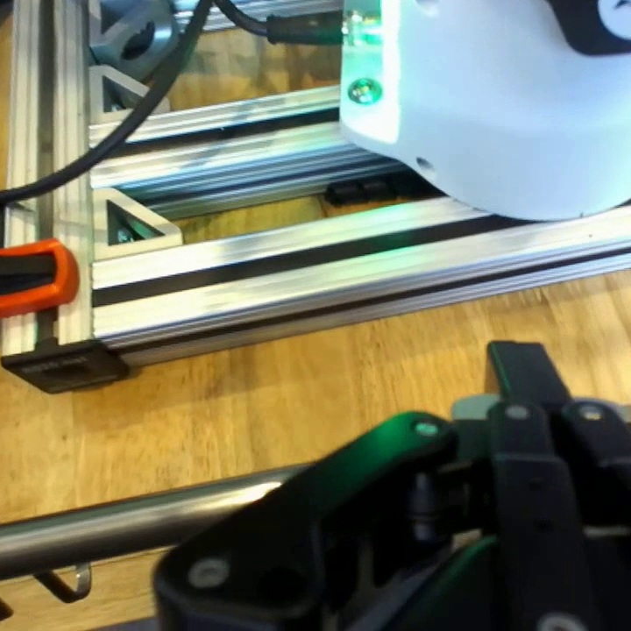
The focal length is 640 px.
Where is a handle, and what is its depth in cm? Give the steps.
Location: (94, 517)
Edges: (63, 513), (72, 566)
Span in pixels = √((72 − 63)² + (566 − 513)²) = 54 px
Physical span ≈ 1.6 cm
Depth = focal length × physical span / span in pixels = 640 × 1.6 / 54 = 19.0 cm
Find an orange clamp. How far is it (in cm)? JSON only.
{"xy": [37, 280], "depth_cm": 26.3}
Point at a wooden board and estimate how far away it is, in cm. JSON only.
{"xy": [252, 403], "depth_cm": 28.8}
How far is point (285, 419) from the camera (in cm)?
28.5
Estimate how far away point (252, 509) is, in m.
0.098
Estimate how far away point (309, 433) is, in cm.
28.3
